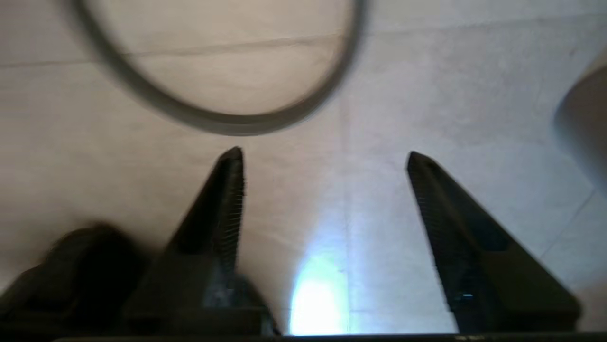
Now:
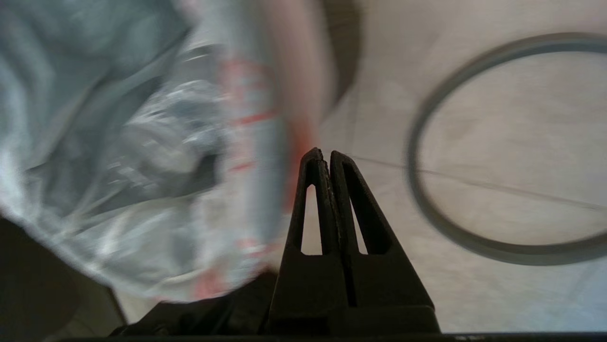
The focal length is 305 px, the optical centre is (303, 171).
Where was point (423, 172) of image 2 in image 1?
[130, 56]
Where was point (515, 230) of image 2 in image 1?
[260, 95]
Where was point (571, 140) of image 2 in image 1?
out of view
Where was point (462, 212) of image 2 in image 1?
[202, 93]
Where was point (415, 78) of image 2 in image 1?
out of view
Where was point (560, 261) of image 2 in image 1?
[314, 115]
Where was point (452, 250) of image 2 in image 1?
[223, 140]
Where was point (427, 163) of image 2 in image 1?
[128, 44]
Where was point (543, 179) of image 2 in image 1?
[246, 23]
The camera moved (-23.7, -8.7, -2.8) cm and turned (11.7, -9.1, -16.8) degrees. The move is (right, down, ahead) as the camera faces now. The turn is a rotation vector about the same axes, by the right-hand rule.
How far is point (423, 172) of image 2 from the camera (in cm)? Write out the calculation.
In image 1: (130, 56)
Lens distortion: small
Without the rotation = (130, 56) rotated by (-11.7, 9.1, 16.8) degrees = (223, 95)
Shift in x = 223 - 423 = -200 px
Pixels from centre = 223 - 303 = -80 px
Depth = (focal length × move right - pixels from centre × move ahead) / shift = (305 × (-23.7) - (-80) × (-2.8)) / (-200) = (-7228.5 - 224) / (-200) = -7452.5 / (-200) = 37.3 cm
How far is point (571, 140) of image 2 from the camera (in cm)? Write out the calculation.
In image 1: out of view, so can't triangulate
Depth ≈ 29.8 cm
